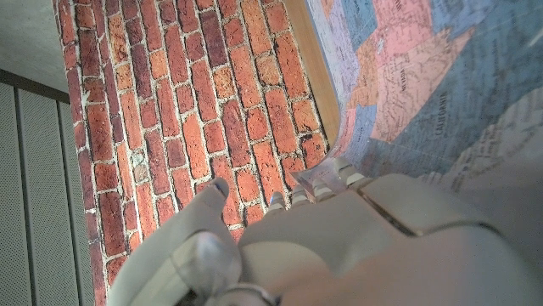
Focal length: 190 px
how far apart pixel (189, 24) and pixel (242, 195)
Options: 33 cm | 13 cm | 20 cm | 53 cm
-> 53 cm
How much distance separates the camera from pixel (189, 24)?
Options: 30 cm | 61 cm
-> 61 cm
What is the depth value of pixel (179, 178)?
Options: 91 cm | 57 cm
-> 57 cm
